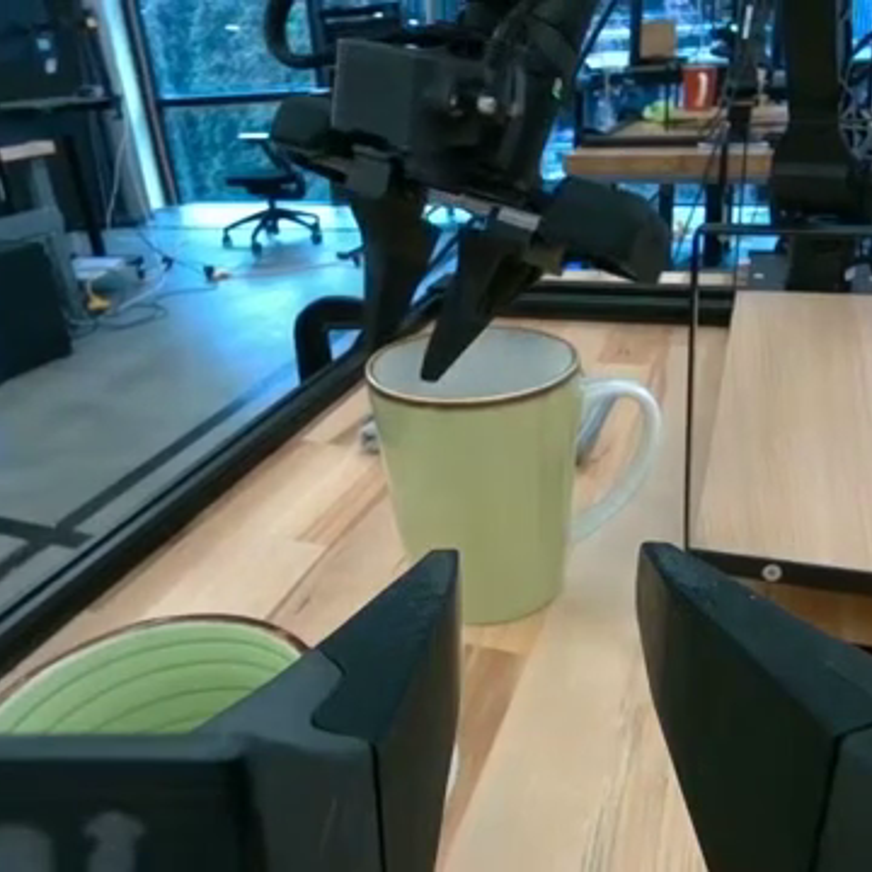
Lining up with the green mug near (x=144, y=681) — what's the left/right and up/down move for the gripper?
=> 100 millimeters left; 77 millimeters down.
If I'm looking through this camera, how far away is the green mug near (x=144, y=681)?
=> Approx. 211 millimeters.
